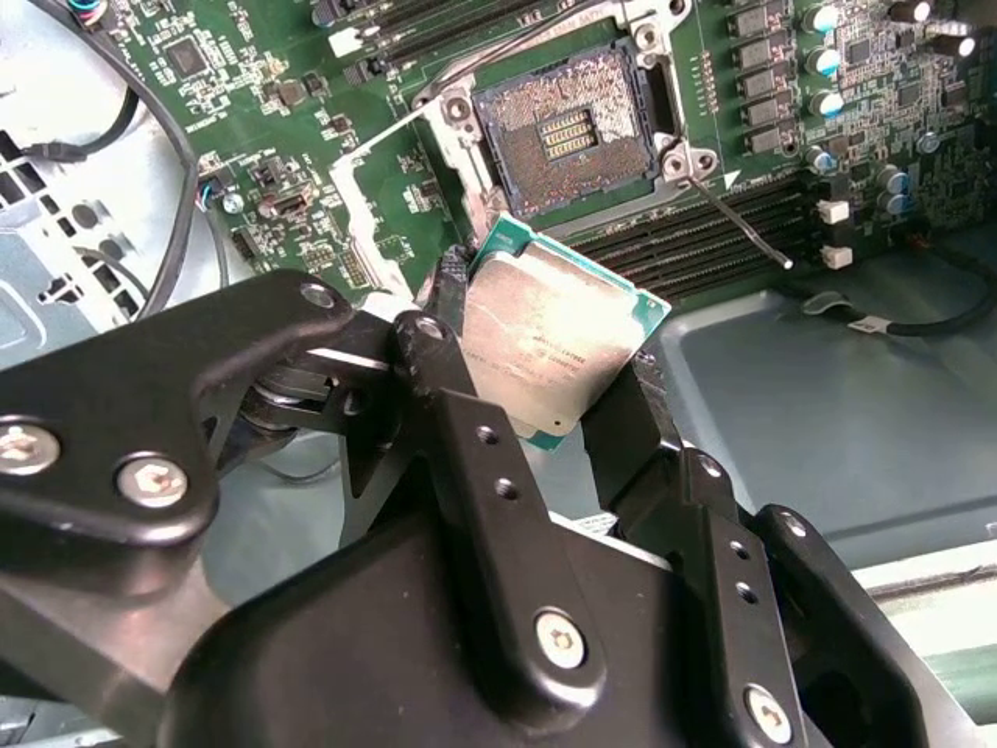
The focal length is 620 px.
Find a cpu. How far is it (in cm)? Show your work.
Location: (560, 320)
Opposite edges: (466, 297), (611, 379)
Apparent size = √((611 - 466)² + (379 - 297)²) = 167 px
Real size ≈ 4.0 cm
Depth = focal length · real size / apparent size = 620 · 4.0 / 167 = 14.9 cm
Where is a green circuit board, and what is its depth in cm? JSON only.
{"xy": [267, 141], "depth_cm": 23.5}
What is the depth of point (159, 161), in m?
0.249
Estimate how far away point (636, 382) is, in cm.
14.1
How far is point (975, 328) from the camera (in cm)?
20.8
